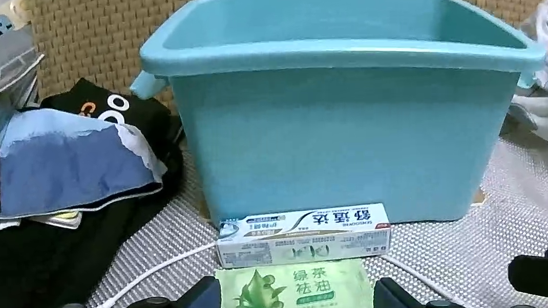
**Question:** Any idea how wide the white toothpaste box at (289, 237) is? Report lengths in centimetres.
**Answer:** 3.7 centimetres

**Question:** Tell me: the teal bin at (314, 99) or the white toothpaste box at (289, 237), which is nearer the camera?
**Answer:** the teal bin

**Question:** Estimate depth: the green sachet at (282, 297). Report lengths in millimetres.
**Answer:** 247 millimetres

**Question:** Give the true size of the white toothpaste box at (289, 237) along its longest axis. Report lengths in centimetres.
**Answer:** 12.1 centimetres

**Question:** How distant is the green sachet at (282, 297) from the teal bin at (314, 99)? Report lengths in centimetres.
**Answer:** 12.9 centimetres

